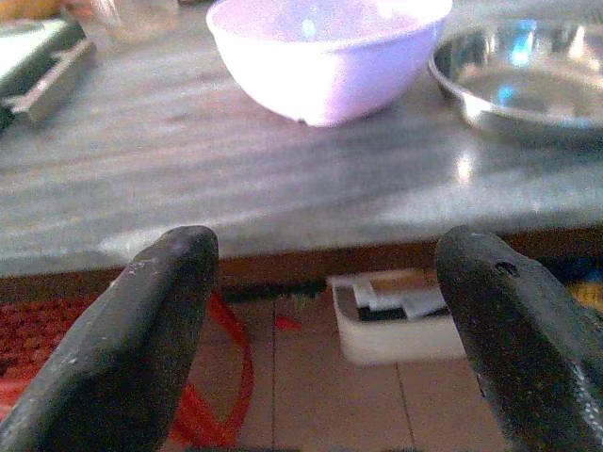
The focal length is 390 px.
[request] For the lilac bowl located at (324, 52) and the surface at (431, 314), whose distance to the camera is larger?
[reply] the surface at (431, 314)
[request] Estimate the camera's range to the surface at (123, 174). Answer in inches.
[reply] 8.6 inches
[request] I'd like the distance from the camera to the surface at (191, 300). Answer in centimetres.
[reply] 8.1 centimetres
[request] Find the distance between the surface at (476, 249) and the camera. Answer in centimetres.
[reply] 8.5 centimetres
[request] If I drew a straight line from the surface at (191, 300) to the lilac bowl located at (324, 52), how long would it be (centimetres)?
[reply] 13.5 centimetres
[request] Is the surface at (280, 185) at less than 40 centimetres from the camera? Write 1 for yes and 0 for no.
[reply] 1
